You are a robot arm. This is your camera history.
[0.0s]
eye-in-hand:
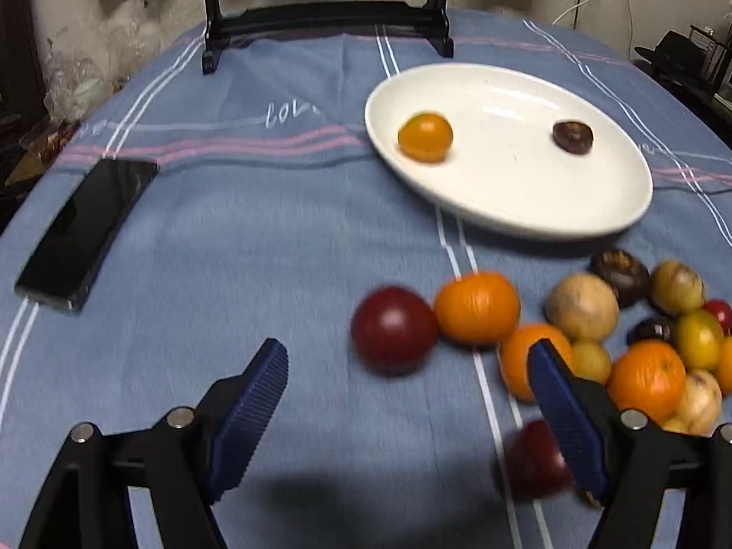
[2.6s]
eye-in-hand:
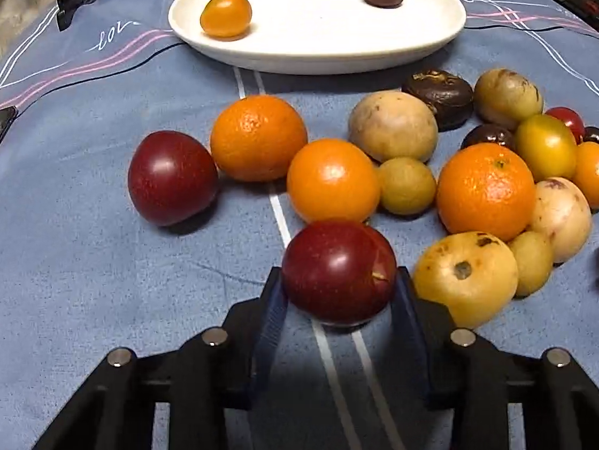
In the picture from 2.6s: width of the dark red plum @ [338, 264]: 3.7 centimetres
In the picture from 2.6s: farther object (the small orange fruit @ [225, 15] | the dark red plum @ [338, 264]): the small orange fruit
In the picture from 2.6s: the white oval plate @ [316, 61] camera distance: 17.7 centimetres
